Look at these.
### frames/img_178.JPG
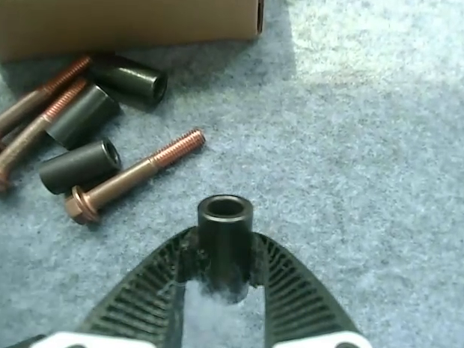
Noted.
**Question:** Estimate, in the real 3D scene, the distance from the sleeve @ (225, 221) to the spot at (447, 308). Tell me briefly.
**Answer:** 13 centimetres

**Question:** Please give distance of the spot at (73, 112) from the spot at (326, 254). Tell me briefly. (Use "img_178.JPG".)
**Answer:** approx 14 centimetres

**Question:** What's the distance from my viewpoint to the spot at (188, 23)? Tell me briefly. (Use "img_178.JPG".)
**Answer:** 17 centimetres, roughly.

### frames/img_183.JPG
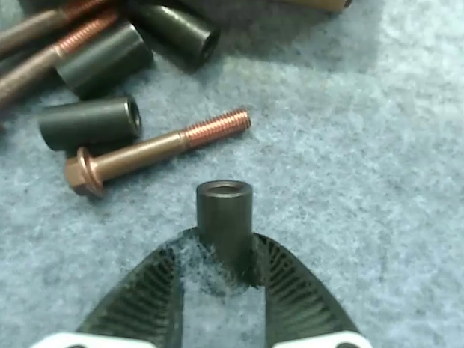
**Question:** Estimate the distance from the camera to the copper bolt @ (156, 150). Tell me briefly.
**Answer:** About 14 centimetres from the camera.

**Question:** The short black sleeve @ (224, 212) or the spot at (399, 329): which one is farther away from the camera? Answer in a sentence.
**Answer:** The spot at (399, 329), it's more distant.

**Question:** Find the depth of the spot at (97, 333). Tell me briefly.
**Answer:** Approximately 8 centimetres.

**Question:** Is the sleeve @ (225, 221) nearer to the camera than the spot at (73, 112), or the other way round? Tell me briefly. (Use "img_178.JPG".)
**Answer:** Closer: the sleeve @ (225, 221)

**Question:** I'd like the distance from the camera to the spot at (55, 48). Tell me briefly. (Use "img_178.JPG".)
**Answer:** Roughly 18 centimetres.

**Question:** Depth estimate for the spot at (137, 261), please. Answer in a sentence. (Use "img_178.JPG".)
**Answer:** Its depth is about 17 centimetres.

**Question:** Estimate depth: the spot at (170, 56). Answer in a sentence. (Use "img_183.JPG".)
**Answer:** The spot at (170, 56) sits about 15 centimetres away.

